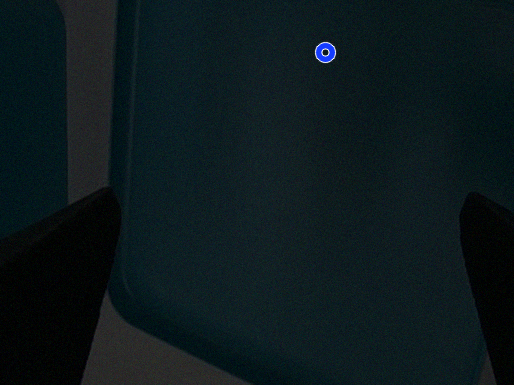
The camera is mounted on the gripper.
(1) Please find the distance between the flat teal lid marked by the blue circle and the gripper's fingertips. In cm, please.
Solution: 9.3 cm
